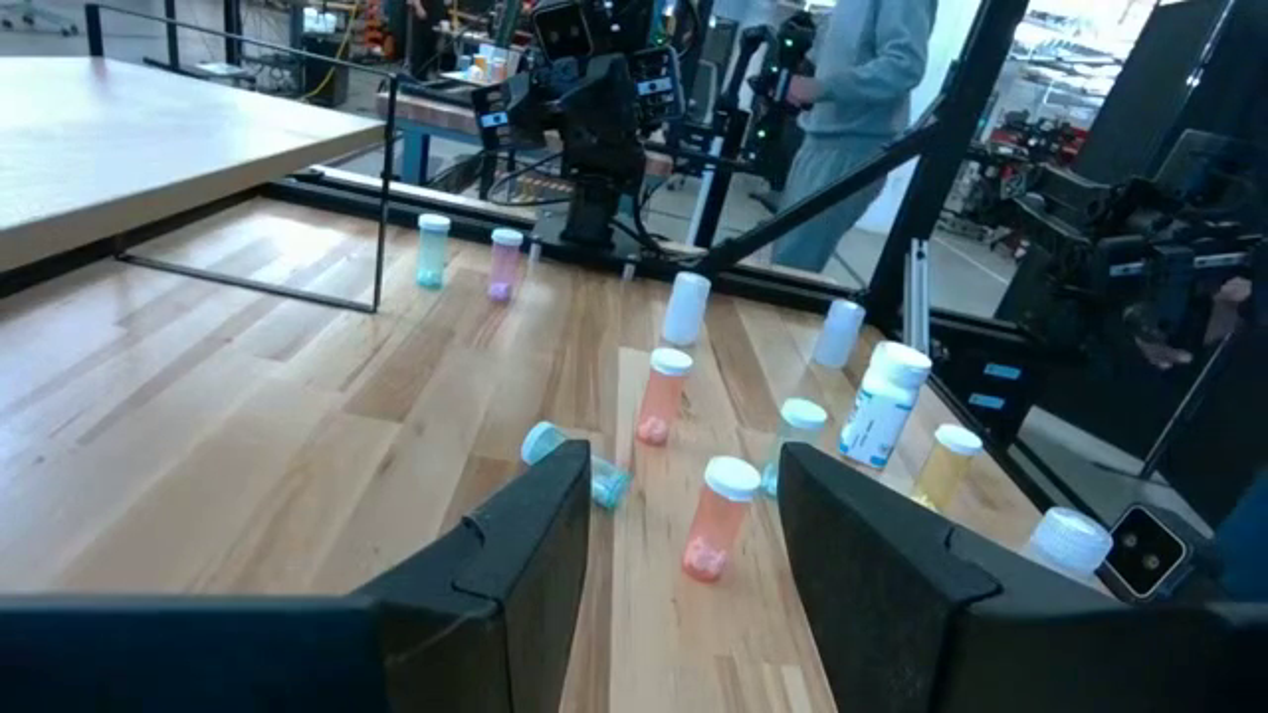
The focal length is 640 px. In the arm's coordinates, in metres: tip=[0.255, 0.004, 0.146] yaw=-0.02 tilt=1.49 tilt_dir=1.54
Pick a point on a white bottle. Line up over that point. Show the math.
White bottle: pixel (900, 367)
Going straight down, the gripper lands: below the image
Error right in the image: about 0.194 m
Error up in the image: about 0.314 m
Image right, in the arm's axes = (cos(yaw), sin(yaw)) = (cos(-0.02), sin(-0.02)) = (1.000, -0.020)
Image up, in the arm's axes = (-sin(yaw), cos(yaw)) = (0.020, 1.000)
Move = error right * image right + error up * image up = 0.194 * (1.000, -0.020) + 0.314 * (0.020, 1.000) = (0.200, 0.310) m
New position = tip + move = (0.255, 0.004) + (0.200, 0.310) = (0.455, 0.314) m
Length of the move = sqrt(0.200^2 + 0.310^2) = 0.369 m
Lined up already (within 0.02 m)? 0.369 >= 0.02, so no
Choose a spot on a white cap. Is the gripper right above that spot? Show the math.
White cap: pixel (734, 478)
Going straight down, the gripper lands: below the image
Error right in the image: about 0.058 m
Error up in the image: about 0.164 m
Image right, in the arm's axes = (cos(yaw), sin(yaw)) = (cos(-0.02), sin(-0.02)) = (1.000, -0.020)
Image up, in the arm's axes = (-sin(yaw), cos(yaw)) = (0.020, 1.000)
Move = error right * image right + error up * image up = 0.058 * (1.000, -0.020) + 0.164 * (0.020, 1.000) = (0.061, 0.163) m
New position = tip + move = (0.255, 0.004) + (0.061, 0.163) = (0.316, 0.167) m
Length of the move = sqrt(0.061^2 + 0.163^2) = 0.174 m
Lined up (within 0.02 m)? 0.174 >= 0.02, so no
